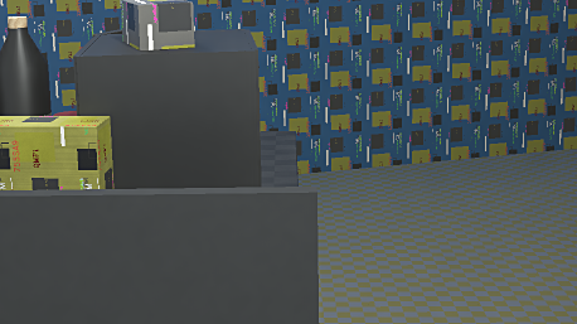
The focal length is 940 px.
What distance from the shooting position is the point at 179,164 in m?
1.24

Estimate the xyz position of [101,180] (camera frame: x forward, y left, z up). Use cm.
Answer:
(116.7, 23.4, -2.4)

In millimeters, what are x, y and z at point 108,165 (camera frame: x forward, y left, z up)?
(1201, 231, -5)

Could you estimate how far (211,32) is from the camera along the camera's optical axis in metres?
1.44

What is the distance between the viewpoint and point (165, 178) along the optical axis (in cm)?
124.0

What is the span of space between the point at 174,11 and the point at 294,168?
0.58 meters

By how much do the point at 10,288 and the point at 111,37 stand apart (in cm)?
61.1

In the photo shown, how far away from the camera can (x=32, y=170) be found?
1.16 meters

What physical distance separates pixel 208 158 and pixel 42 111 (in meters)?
0.38

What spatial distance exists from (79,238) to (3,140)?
34.8 cm

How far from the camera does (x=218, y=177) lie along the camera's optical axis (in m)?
1.25

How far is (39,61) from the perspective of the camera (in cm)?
145.9

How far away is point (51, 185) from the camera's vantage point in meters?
1.17

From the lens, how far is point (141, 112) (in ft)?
3.99
